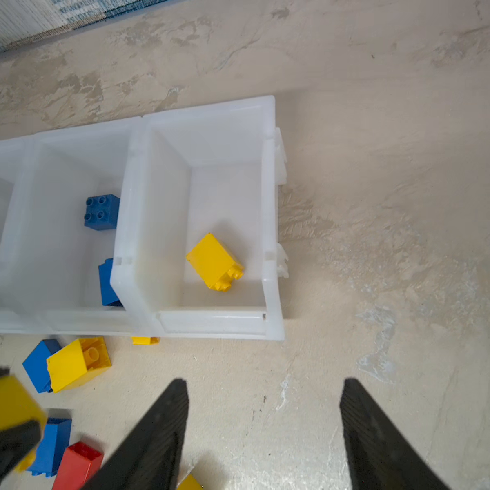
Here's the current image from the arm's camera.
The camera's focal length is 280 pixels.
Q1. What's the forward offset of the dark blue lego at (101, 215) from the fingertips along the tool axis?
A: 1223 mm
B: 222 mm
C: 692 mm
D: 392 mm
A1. B

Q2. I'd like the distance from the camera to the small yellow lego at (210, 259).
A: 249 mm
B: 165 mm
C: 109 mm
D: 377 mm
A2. A

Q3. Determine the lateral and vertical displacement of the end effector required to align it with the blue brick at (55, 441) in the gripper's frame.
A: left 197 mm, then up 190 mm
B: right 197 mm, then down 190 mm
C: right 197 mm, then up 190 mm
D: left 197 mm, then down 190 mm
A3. D

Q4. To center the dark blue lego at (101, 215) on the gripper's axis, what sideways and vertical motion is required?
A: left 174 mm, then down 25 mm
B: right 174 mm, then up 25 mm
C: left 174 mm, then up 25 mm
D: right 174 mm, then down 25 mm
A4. A

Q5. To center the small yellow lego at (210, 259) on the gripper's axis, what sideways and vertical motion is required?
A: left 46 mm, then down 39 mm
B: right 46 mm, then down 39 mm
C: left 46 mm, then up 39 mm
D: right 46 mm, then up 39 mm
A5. A

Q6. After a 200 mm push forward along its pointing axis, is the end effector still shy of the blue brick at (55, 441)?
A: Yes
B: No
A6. B

